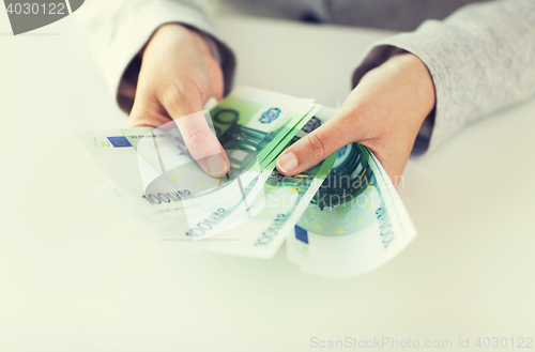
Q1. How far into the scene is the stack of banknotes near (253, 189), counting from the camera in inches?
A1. 10.2 inches.

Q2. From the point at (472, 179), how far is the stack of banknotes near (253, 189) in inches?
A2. 7.2 inches.

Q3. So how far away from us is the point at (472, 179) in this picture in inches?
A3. 12.4 inches.

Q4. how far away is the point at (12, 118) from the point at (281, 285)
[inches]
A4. 12.5 inches.

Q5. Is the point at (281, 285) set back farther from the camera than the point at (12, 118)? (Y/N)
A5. N.

